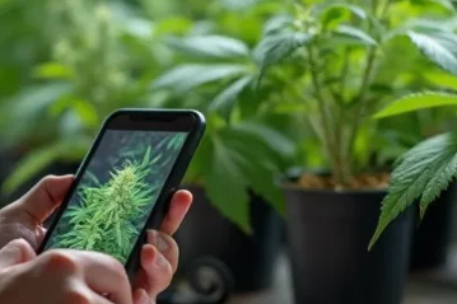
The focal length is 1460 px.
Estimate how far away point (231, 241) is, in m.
1.621
